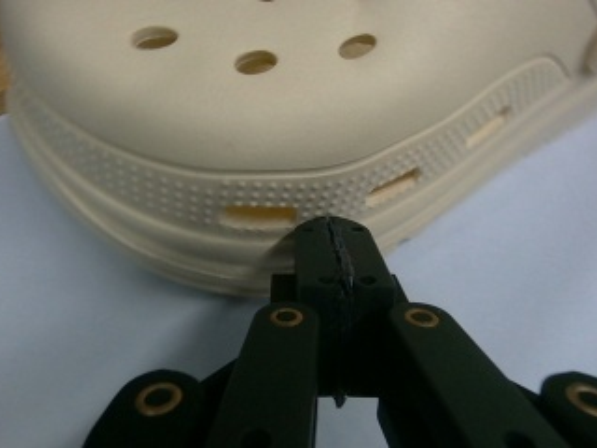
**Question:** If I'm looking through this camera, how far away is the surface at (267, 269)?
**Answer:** Maybe 3.9 inches.

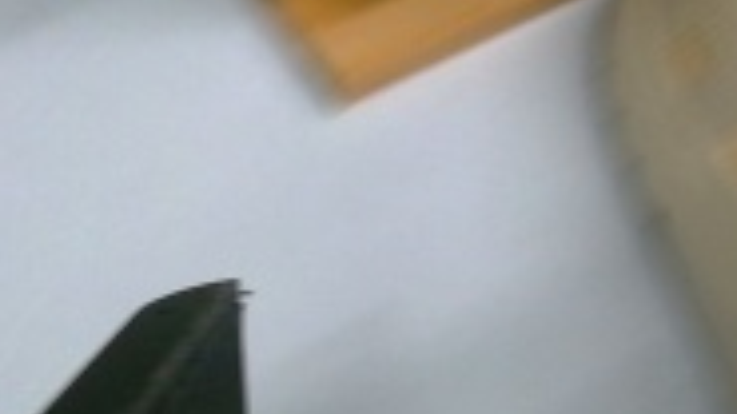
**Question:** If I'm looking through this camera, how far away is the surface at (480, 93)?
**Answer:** Maybe 9.2 inches.

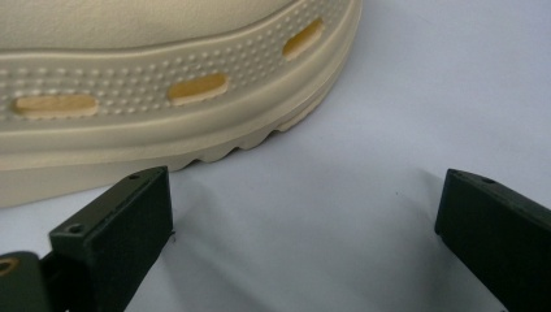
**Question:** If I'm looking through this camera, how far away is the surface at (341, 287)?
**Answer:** Maybe 3.7 inches.

